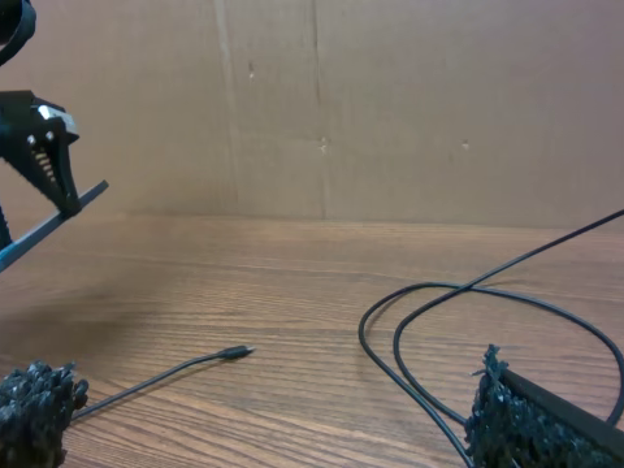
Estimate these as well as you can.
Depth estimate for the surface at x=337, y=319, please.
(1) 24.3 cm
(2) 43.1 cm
(2)
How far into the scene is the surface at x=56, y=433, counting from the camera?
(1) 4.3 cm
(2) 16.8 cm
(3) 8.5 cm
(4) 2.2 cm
(3)
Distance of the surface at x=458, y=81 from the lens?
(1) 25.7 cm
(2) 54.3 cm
(2)
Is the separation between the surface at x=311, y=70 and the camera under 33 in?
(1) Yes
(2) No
(1)
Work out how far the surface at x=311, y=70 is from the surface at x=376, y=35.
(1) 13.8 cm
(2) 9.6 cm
(2)
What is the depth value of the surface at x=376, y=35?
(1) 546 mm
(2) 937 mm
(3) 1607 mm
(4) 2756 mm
(1)
